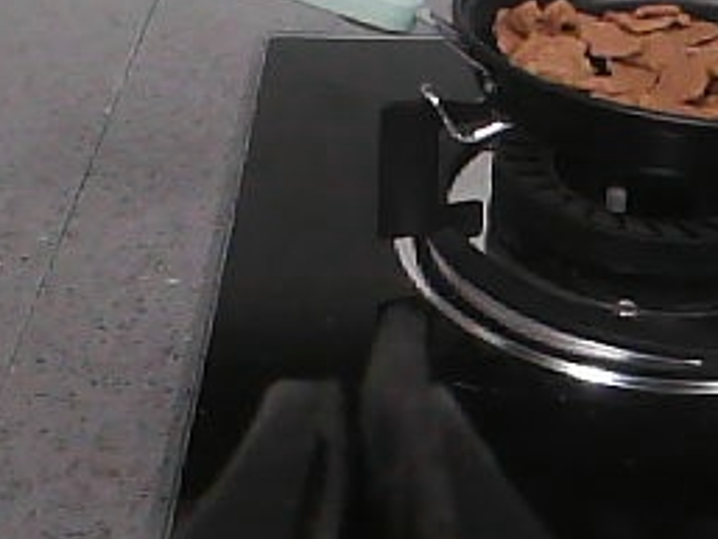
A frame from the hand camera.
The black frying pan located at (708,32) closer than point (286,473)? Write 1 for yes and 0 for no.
0
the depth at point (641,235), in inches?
Approximately 16.7 inches
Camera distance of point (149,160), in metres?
Approximately 0.540 metres
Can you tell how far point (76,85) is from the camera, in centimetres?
Approximately 59.2 centimetres
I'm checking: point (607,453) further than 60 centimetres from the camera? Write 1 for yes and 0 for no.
0
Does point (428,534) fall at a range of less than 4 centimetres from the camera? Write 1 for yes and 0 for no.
0
